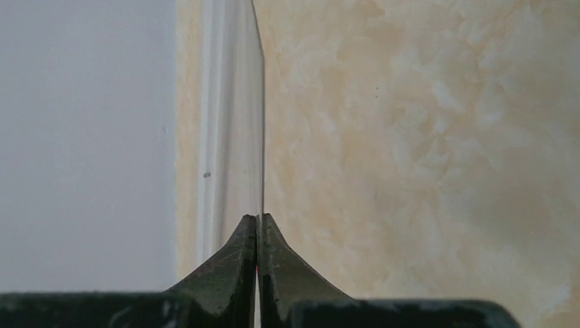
- Distance of the surface at (282, 25) from the lens (inches)? Answer in JSON.
- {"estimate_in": 10.4}
- i need the depth for the surface at (447, 99)
Use inches. Answer in JSON.
- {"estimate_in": 6.7}
- Measure the surface at (384, 154) to the surface at (433, 9), straight line. Use inches. Answer in JSON.
- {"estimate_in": 2.9}
- Need depth of the surface at (433, 9) from the camera. Use inches. Answer in JSON.
- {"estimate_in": 6.6}
- How far does the surface at (514, 252) lie from the point of view of this shot (inches)? Answer in JSON.
- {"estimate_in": 6.1}
- How long would a straight line from the surface at (447, 99) to the surface at (514, 252) be (inches)? Answer in JSON.
- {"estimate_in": 2.8}
